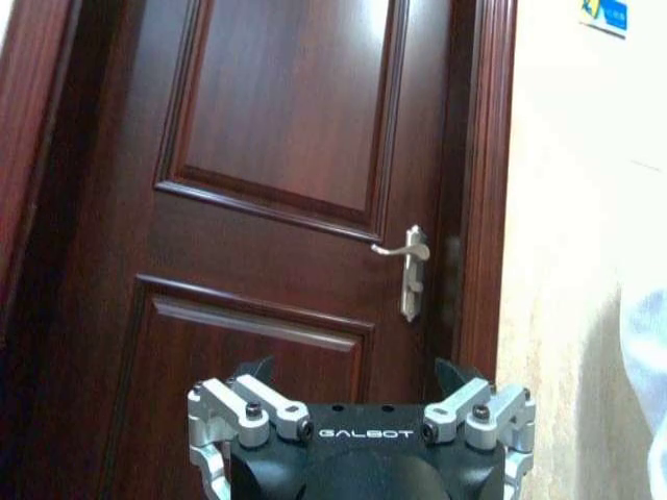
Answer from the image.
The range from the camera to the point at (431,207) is 28 inches.
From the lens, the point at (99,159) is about 24 inches away.
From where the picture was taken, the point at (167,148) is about 25 inches away.
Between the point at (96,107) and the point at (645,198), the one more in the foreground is the point at (96,107).
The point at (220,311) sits 25 inches from the camera.
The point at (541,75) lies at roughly 27 inches from the camera.
